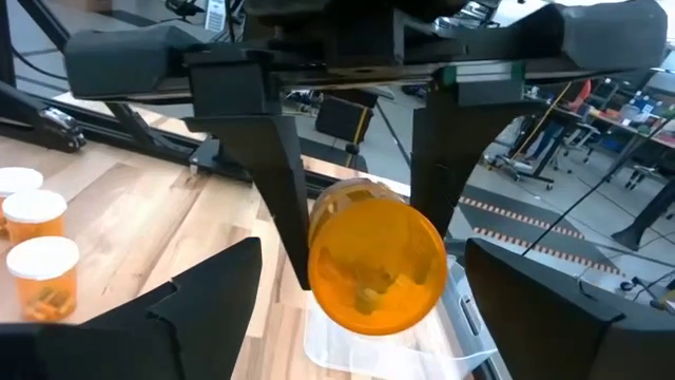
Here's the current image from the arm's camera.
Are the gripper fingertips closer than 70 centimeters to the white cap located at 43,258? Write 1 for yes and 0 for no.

1

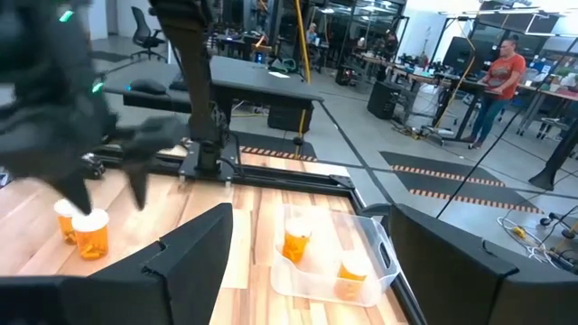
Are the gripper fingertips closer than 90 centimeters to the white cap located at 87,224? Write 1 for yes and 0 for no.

1

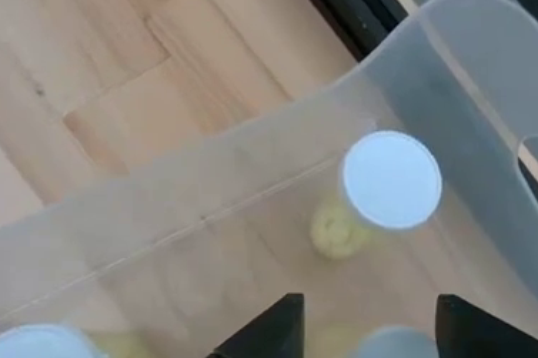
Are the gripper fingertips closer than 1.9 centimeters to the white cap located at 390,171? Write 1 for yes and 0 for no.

0

